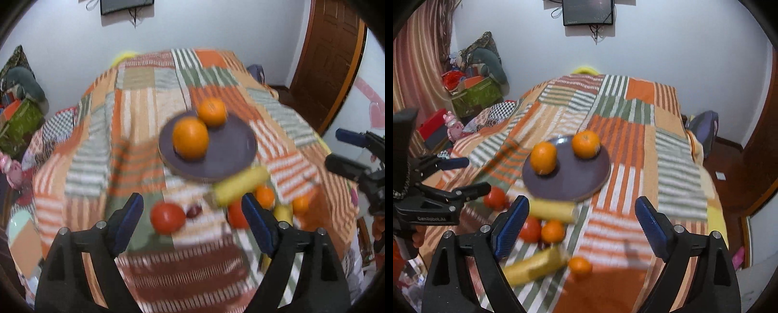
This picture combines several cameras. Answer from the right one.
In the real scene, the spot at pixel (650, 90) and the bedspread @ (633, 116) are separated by 19.2 cm, point to point.
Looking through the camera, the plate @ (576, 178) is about 30.3 cm away.
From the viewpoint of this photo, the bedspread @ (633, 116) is 43.9 cm away.
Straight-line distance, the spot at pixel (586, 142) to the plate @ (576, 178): 8.0 cm.
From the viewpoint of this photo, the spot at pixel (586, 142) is 31.2 cm away.
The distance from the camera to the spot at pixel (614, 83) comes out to 54.1 cm.
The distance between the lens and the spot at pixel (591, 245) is 20.0 cm.
